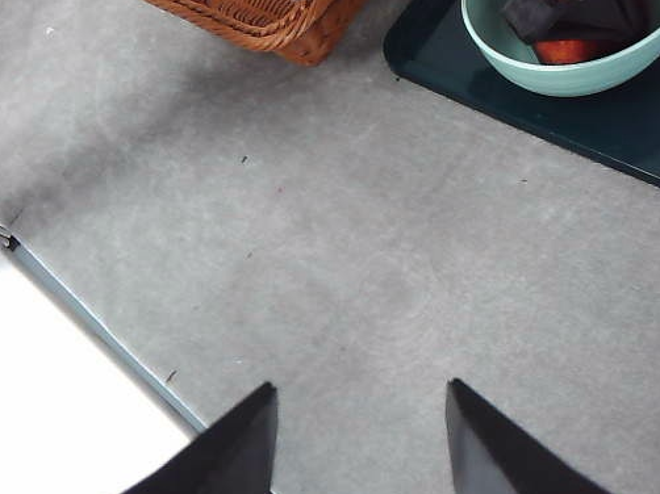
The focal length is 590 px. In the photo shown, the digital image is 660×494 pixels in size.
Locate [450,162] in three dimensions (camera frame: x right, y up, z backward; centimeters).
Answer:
(7.4, 5.2, -36.4)

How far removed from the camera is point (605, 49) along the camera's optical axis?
1.009 ft

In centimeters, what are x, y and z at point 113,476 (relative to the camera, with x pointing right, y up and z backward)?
(-13.4, -14.3, -37.4)

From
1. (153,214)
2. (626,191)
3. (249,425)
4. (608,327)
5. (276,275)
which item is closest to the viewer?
(249,425)

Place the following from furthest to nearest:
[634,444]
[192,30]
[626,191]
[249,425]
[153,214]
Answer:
[192,30] > [153,214] > [626,191] > [634,444] > [249,425]

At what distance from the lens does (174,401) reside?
0.380 m

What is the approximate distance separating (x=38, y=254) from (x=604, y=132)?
41.6 cm

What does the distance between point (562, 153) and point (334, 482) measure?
0.225 meters

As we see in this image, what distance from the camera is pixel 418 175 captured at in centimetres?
36.9

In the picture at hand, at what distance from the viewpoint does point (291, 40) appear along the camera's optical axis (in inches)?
14.79

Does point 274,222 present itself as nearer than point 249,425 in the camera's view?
No

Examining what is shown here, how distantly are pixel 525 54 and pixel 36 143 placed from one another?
41.4 cm

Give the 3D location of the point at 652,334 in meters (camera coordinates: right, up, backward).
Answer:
(0.158, -0.043, -0.283)

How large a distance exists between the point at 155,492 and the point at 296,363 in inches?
10.80

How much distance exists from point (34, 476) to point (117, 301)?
124 mm

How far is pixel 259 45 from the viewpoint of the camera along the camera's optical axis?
0.381m

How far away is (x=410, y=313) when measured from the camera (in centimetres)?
33.6

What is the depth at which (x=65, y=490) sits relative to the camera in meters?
0.383

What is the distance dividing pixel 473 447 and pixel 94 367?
37.2cm

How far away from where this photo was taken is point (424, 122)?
38.3 cm

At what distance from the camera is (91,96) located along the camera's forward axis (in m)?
0.529

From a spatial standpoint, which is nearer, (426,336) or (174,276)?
(426,336)
